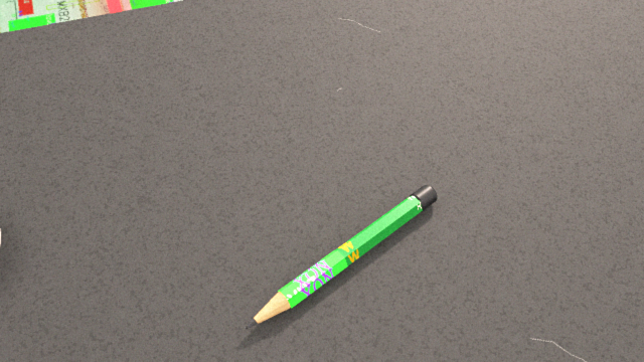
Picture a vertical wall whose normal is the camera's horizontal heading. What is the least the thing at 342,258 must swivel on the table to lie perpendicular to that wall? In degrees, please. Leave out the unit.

46

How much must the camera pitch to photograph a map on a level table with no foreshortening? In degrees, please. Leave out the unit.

37

